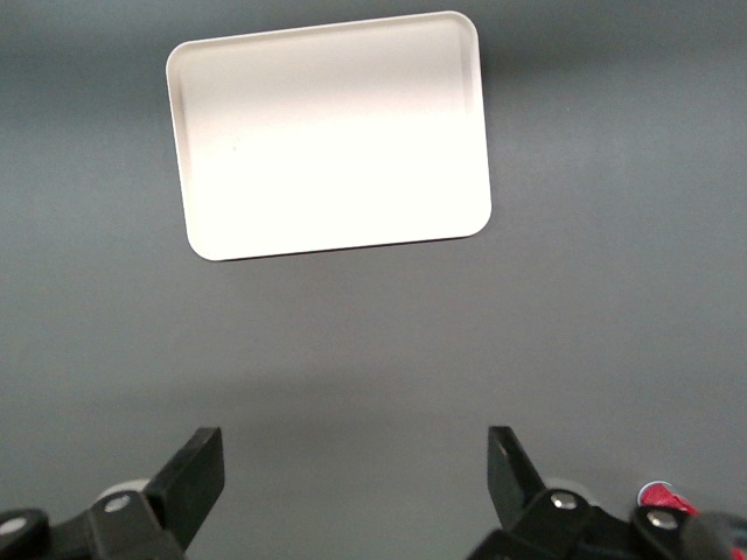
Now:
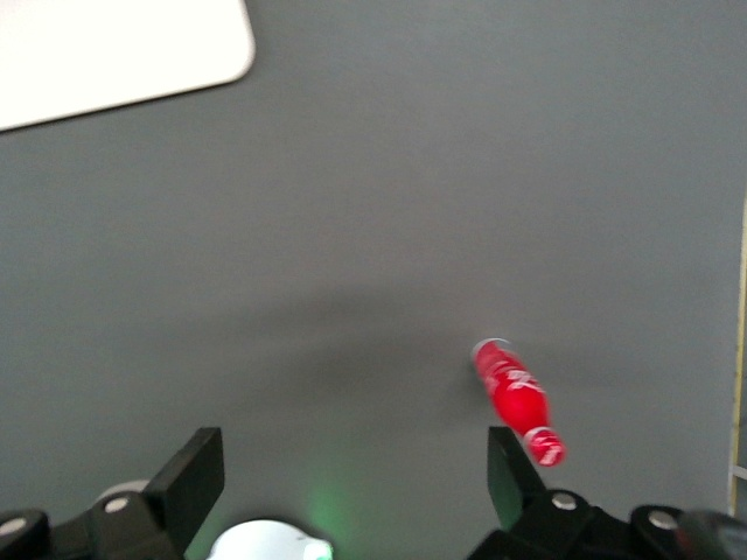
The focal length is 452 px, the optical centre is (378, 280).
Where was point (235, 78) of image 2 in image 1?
[471, 236]
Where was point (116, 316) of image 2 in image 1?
[325, 418]
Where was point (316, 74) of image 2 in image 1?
[537, 239]
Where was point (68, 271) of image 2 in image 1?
[296, 373]
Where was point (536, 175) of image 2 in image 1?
[711, 338]
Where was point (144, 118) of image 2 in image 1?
[391, 258]
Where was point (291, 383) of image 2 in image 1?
[466, 499]
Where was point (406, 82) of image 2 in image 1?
[609, 252]
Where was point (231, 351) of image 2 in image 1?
[419, 462]
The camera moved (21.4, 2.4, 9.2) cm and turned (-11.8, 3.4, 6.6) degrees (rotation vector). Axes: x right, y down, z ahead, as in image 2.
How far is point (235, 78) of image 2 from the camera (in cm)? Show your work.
In image 1: (471, 236)
Lens distortion: small
Corrected for the turn = (471, 236) rotated by (11.8, -3.4, -6.6) degrees = (435, 130)
Parallax in x = 435 - 235 = 200 px
Pixels from centre = 435 - 378 = 57 px
Depth = (focal length · move right - pixels from centre · move ahead) / parallax = (452 · 21.4 - 57 · 9.2) / 200 = (9672.8 - 524.4) / 200 = 9148.4 / 200 = 45.7 cm
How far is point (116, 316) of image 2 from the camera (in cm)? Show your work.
In image 1: (325, 418)
Lens distortion: small
Corrected for the turn = (325, 418) rotated by (11.8, -3.4, -6.6) degrees = (311, 328)
Parallax in x = 311 - 116 = 195 px
Pixels from centre = 311 - 378 = -67 px
Depth = (focal length · move right - pixels from centre · move ahead) / parallax = (452 · 21.4 - (-67) · 9.2) / 195 = (9672.8 - (-616.4)) / 195 = 10289.2 / 195 = 52.8 cm
